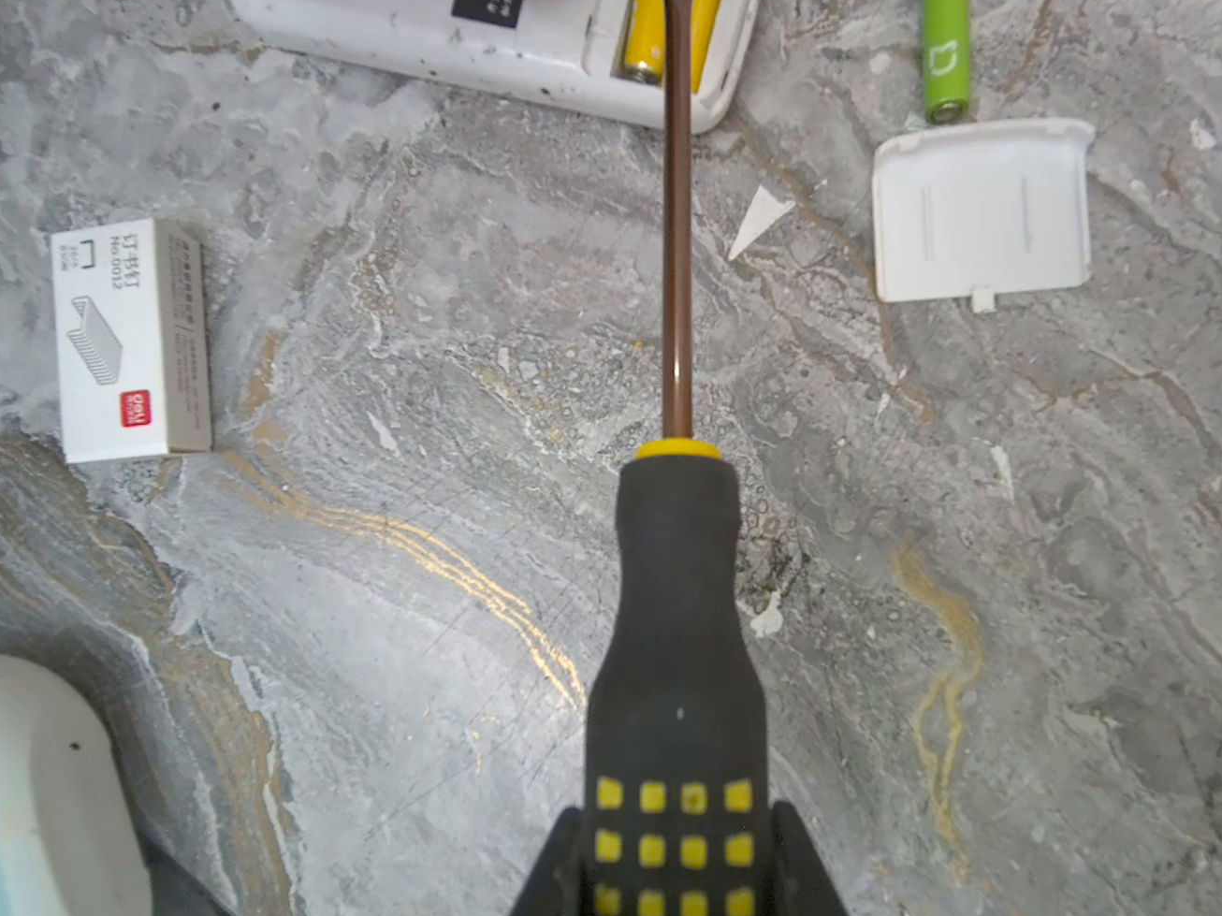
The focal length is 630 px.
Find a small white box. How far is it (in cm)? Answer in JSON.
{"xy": [125, 268], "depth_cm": 16.1}
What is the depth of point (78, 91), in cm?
18.3
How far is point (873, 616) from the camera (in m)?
0.153
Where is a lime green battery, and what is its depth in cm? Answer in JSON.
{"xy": [949, 7], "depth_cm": 14.9}
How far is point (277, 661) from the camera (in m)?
0.170
